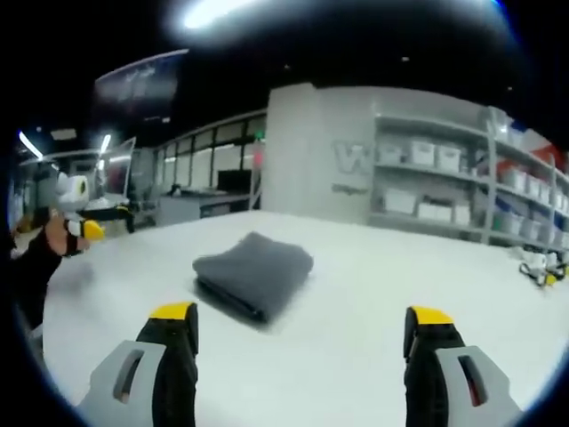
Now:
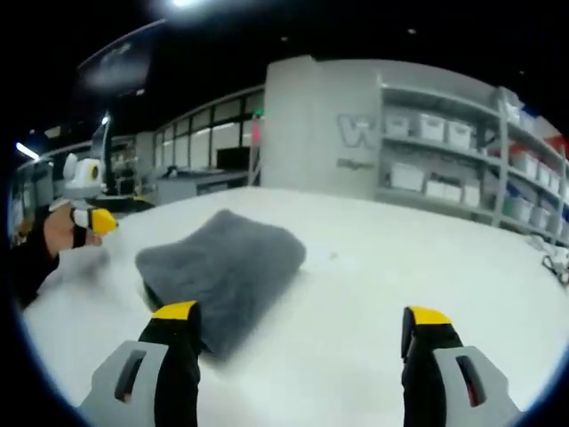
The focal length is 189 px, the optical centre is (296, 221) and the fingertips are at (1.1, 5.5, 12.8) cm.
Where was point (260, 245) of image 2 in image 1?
[279, 258]
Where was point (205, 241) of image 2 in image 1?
[240, 255]
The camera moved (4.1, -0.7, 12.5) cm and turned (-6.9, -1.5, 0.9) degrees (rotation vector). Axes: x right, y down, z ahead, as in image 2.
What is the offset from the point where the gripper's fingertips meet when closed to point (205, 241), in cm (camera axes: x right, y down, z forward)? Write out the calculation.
Match in image 1: (240, 255)
Lens distortion: too large to triangulate
Depth by eye ≈ 21.4 cm
Right of the camera ≈ -11.3 cm
Down from the camera ≈ 2.4 cm
Offset = (right, down, depth) − fingertips = (-11.3, 2.4, 21.4) − (1.1, 5.5, 12.8) = (-12.4, -3.1, 8.6) cm
If I closed now, would that point be between the fingertips? no
